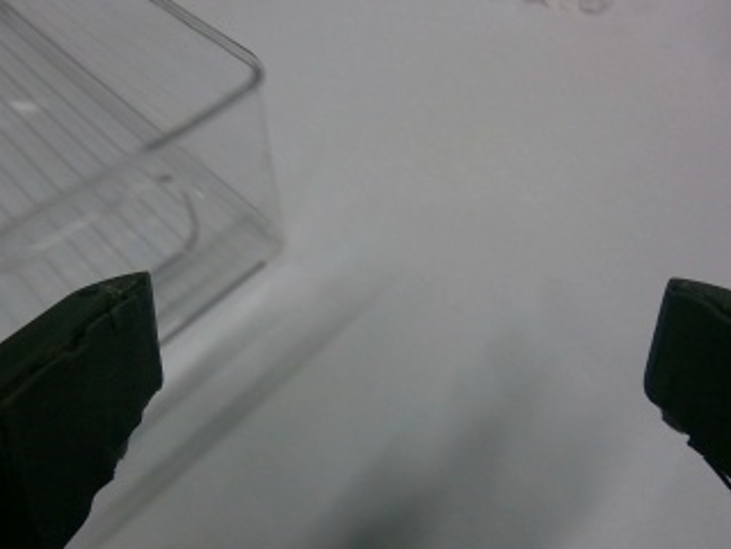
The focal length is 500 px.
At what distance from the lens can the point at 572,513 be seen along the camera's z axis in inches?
5.85

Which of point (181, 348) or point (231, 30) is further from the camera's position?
point (231, 30)

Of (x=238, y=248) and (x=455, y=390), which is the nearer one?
(x=455, y=390)

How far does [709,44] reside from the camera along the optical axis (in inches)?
11.06

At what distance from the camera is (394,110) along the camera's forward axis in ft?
0.791

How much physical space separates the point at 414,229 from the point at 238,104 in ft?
0.362

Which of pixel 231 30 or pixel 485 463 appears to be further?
pixel 231 30

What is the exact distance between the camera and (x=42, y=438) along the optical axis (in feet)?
0.195

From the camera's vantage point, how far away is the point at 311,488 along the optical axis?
5.87 inches

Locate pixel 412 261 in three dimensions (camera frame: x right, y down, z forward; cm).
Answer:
(1.8, -0.5, 19.4)

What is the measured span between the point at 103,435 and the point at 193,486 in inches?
3.47

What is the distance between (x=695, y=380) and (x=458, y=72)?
0.220 metres

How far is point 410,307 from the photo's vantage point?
0.184m

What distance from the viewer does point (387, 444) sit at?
6.18 inches

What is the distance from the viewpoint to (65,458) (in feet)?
0.207

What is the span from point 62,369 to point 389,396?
116 mm

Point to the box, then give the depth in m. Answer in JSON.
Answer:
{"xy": [44, 147], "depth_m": 0.220}

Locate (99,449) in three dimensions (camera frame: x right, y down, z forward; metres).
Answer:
(-0.038, 0.025, 0.070)
